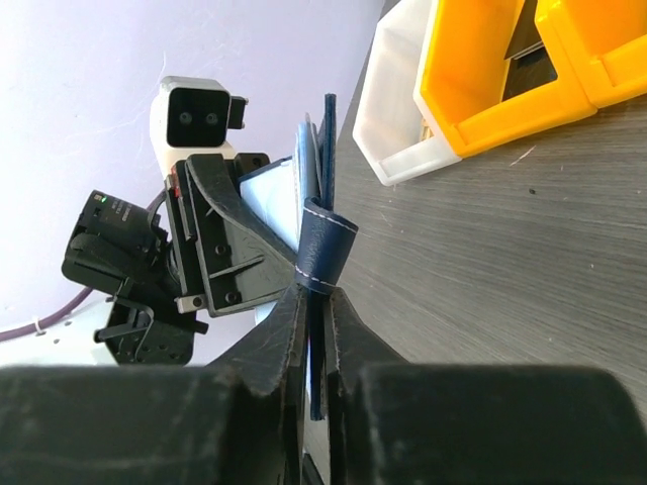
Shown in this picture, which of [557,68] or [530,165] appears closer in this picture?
[557,68]

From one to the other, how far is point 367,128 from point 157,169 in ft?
1.33

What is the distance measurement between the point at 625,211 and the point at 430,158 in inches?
6.85

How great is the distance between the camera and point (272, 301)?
228 millimetres

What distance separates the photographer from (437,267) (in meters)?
0.40

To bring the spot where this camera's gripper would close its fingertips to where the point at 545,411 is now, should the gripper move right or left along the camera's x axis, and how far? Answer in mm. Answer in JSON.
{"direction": "right", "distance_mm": 19}

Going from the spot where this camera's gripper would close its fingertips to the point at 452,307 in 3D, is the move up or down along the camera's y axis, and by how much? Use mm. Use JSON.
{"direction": "down", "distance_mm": 38}

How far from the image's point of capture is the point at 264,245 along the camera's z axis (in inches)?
8.76

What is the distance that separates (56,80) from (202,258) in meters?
0.56

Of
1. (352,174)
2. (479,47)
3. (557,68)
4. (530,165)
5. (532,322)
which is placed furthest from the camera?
(352,174)

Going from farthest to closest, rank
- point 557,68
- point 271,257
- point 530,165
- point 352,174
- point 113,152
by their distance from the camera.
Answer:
point 113,152 > point 352,174 > point 530,165 > point 557,68 > point 271,257

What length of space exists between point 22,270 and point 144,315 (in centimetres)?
45.6

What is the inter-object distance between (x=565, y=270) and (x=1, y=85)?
74.8 cm

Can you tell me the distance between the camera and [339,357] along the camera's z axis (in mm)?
83

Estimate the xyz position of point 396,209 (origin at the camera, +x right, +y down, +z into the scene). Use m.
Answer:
(0.083, -0.037, 0.495)

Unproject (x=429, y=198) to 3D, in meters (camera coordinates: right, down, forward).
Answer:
(0.107, -0.045, 0.444)

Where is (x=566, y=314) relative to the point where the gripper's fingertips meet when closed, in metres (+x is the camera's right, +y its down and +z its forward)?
(0.155, 0.028, 0.122)

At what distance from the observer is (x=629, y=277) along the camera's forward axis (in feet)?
0.80

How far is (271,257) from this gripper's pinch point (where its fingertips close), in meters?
0.08

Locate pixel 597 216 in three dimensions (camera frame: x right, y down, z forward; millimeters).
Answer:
(172, -16, 271)

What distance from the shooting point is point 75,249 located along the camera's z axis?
309mm

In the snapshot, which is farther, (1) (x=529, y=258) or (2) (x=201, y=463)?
(1) (x=529, y=258)

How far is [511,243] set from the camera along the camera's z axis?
12.97 inches

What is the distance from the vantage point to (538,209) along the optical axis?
1.033ft

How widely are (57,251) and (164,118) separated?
1.731 ft

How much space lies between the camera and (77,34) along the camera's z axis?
64.1 centimetres

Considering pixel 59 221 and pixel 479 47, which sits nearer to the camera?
pixel 479 47
